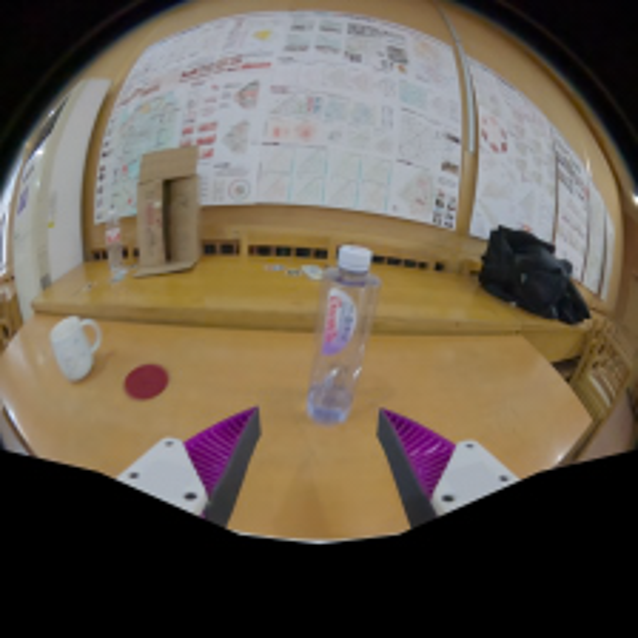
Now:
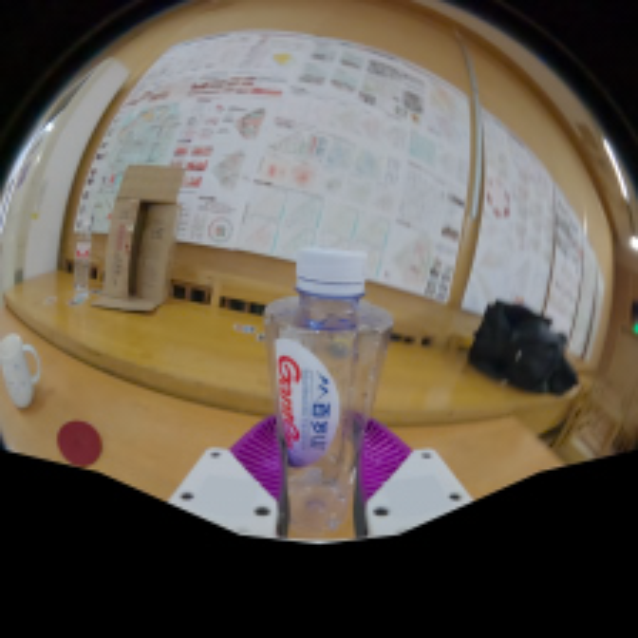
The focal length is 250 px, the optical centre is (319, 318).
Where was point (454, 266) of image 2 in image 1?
[457, 197]
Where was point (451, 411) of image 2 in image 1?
[458, 322]
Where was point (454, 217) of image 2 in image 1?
[452, 153]
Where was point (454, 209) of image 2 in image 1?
[451, 146]
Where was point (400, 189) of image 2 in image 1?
[396, 132]
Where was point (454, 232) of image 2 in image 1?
[454, 166]
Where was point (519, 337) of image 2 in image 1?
[522, 260]
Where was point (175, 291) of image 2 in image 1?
[206, 250]
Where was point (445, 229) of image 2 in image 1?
[445, 164]
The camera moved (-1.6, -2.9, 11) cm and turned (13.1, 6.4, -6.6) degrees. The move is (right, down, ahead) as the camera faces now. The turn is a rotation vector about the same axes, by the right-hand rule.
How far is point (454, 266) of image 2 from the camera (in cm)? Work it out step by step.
Same point in image 1: (457, 197)
Lens distortion: too large to triangulate
Depth ≈ 90.1 cm
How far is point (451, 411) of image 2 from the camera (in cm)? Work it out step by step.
Same point in image 1: (458, 322)
Lens distortion: too large to triangulate
Depth ≈ 47.1 cm
